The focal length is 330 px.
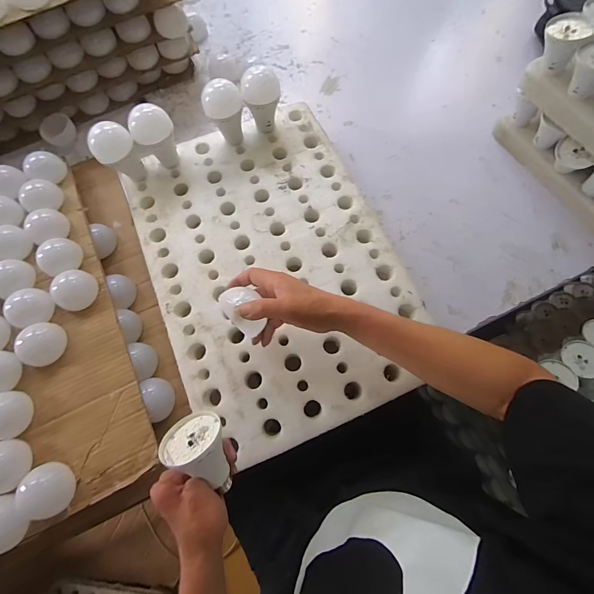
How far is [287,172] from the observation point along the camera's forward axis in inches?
22.80

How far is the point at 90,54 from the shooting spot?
0.66m

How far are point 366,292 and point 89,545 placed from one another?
1352mm

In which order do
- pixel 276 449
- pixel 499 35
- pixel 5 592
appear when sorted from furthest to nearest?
1. pixel 5 592
2. pixel 499 35
3. pixel 276 449

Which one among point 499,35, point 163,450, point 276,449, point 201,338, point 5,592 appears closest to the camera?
point 163,450

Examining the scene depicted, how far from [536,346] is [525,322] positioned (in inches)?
10.37

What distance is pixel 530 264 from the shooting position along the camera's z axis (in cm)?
59.0

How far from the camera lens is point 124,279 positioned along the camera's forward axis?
1.926 feet

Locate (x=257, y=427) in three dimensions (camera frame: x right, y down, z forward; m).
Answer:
(-0.053, 0.177, 0.449)

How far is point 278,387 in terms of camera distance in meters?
0.47

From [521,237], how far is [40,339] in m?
0.83

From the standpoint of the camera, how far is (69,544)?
3.674 ft

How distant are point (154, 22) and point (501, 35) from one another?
30.88 inches

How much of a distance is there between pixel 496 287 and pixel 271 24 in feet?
2.65

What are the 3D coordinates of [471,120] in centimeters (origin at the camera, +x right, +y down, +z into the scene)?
(37.1, -37.6, 70.2)

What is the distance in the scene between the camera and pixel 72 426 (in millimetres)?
474

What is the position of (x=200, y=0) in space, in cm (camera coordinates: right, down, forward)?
(-25.0, -76.9, 85.3)

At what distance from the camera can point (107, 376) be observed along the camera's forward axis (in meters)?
0.51

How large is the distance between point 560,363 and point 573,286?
0.63 meters

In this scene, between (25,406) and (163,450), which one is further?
(25,406)

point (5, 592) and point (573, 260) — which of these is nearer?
point (573, 260)

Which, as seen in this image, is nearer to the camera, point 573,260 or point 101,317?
point 101,317

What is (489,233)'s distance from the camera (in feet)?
2.00
